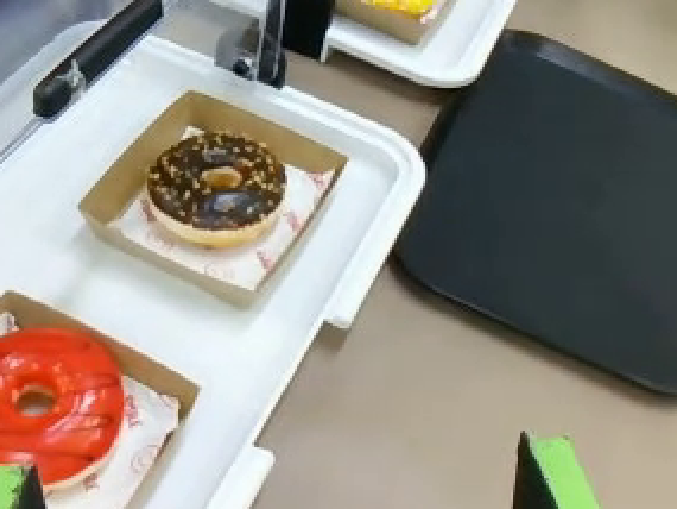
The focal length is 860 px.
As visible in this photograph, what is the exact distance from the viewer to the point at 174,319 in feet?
1.681

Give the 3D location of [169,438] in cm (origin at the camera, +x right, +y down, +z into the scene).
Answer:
(-8.9, 10.0, 45.2)

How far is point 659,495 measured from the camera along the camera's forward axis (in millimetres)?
505

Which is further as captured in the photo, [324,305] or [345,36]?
[345,36]

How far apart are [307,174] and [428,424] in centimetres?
19.9

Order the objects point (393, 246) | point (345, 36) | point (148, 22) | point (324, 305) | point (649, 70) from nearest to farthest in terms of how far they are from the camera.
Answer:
1. point (148, 22)
2. point (324, 305)
3. point (393, 246)
4. point (345, 36)
5. point (649, 70)

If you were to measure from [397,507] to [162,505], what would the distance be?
0.429ft

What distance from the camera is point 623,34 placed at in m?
0.841

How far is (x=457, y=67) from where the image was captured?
710 mm

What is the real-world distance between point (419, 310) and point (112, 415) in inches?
8.56

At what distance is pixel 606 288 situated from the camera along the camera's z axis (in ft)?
2.002

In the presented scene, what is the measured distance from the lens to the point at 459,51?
0.751m

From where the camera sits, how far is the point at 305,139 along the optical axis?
61.0 cm

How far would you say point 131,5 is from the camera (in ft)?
1.252

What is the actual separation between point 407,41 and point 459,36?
0.056 metres

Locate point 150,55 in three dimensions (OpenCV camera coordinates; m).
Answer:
(-0.146, -0.156, 0.655)

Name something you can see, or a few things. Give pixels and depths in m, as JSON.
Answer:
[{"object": "red donut", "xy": [39, 400], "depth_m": 0.438}]

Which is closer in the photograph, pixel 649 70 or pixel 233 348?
pixel 233 348
